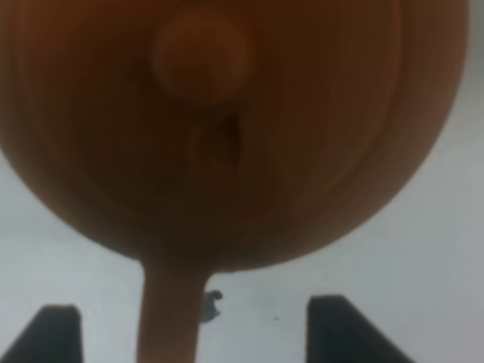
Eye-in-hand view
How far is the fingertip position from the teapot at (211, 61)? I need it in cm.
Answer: 4.5 centimetres
